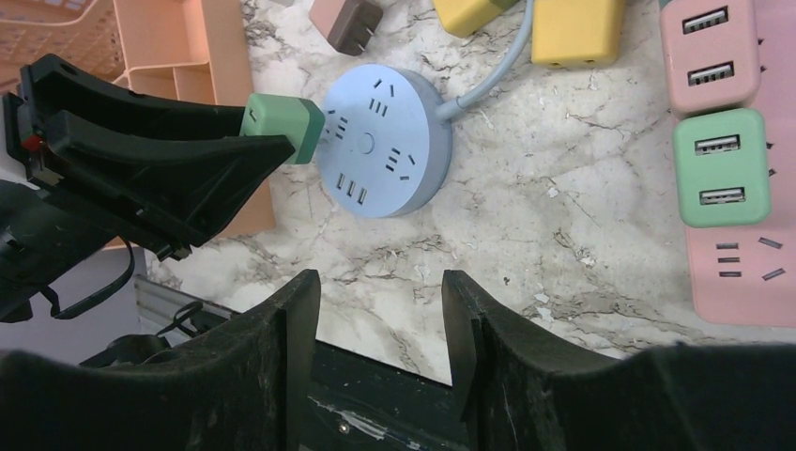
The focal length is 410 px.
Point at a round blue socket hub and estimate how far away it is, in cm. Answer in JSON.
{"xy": [385, 147], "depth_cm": 28.1}
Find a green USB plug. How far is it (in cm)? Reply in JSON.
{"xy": [720, 138], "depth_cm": 13.9}
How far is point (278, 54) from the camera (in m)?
0.376
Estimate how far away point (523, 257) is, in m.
0.264
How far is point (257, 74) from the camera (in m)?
0.398
